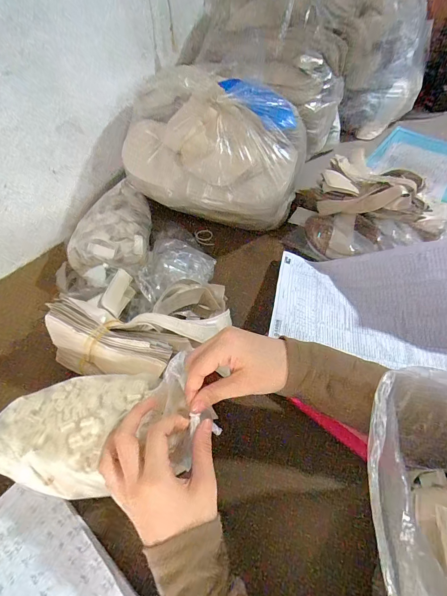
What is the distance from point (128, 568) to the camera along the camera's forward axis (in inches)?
12.22

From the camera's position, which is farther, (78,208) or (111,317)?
(78,208)

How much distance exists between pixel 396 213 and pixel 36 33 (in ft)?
1.936

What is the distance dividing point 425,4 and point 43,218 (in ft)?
3.501

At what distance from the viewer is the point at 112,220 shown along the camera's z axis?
20.22 inches

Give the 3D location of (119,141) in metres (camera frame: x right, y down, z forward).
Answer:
(-0.197, -0.298, 0.600)

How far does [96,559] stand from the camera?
0.293 m

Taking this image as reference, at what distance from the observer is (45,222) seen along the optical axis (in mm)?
569

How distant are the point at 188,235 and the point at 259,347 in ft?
1.127

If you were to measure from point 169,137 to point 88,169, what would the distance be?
0.201m

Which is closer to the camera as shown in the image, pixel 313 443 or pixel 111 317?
pixel 313 443

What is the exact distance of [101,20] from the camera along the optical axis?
490mm

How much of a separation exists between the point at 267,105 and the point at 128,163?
241 mm

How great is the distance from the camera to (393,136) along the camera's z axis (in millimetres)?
809

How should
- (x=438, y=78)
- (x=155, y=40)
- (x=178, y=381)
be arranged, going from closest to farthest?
(x=178, y=381), (x=155, y=40), (x=438, y=78)

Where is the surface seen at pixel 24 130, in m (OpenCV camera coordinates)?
(-0.307, -0.259, 0.487)

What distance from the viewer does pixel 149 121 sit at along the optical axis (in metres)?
0.506

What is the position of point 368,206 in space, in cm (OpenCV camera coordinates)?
(24.1, -15.2, 52.5)

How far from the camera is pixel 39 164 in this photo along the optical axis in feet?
1.721

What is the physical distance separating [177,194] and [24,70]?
10.57 inches

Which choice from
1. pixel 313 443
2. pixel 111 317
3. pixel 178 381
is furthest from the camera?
pixel 111 317

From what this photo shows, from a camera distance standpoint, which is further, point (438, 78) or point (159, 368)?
point (438, 78)

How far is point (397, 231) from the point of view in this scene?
1.600ft
